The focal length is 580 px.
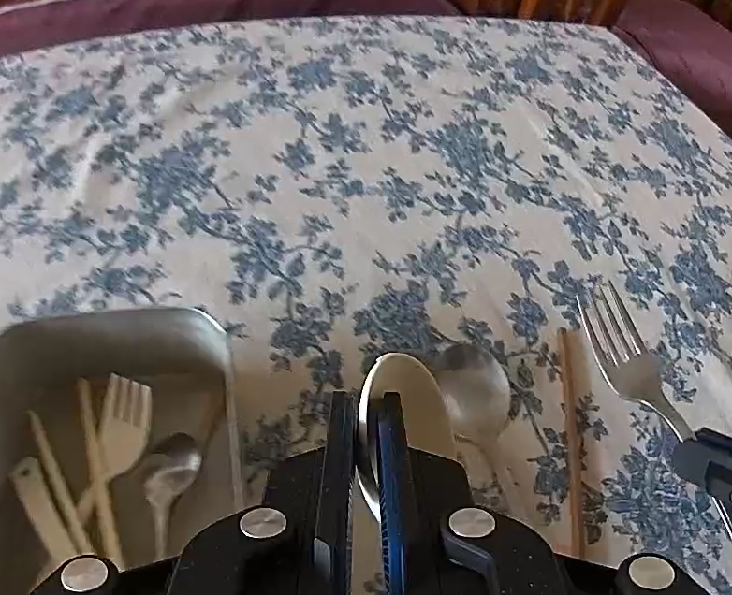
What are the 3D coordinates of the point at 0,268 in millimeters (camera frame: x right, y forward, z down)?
(-244, 329, -17)

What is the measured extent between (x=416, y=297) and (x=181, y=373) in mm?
143

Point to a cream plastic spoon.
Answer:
(410, 408)

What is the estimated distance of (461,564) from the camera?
0.078 metres

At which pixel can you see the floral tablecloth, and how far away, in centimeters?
(321, 174), 41.4 centimeters

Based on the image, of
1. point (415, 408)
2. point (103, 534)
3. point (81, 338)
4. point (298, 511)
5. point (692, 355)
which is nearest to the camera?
point (298, 511)

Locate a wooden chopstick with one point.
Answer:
(571,445)

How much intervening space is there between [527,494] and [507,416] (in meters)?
0.044

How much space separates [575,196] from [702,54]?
0.790 m

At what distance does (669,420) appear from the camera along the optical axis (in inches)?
10.76

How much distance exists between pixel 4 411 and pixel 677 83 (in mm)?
1012

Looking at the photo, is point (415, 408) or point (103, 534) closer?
point (415, 408)

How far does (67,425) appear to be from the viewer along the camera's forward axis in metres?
0.262

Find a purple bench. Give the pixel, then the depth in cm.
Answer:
(714, 62), 88.9 cm

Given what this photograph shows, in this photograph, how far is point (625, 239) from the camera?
391 mm

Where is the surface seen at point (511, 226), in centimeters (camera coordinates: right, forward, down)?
(10.1, 38.9, -4.8)

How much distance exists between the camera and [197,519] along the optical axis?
239 mm

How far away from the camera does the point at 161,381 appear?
0.278 meters

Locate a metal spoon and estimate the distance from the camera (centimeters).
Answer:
(167, 473), 24.9 centimeters

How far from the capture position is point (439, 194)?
1.322 ft

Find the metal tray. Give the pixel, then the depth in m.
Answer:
(106, 333), 0.254 m

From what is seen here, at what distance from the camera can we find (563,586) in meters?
0.068
